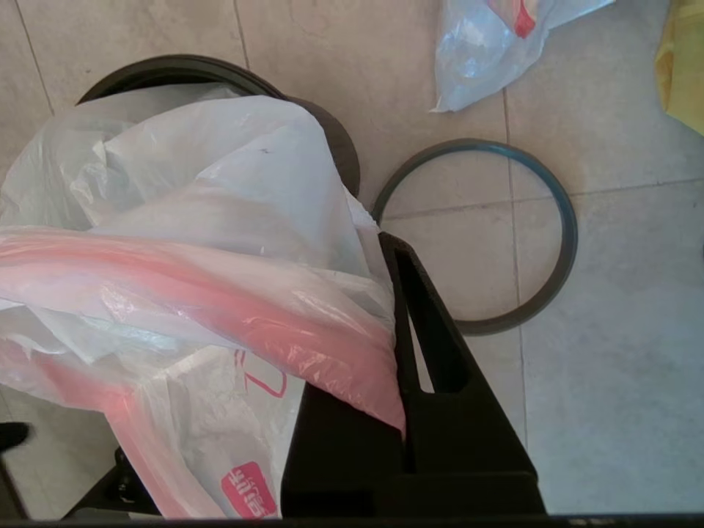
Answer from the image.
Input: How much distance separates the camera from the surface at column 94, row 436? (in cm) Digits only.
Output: 84.1
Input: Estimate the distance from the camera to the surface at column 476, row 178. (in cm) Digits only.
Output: 59.0
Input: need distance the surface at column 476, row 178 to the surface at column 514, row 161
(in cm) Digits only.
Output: 4.8
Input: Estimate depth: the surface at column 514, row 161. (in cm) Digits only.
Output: 57.6
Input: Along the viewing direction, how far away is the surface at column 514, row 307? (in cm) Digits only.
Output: 63.4
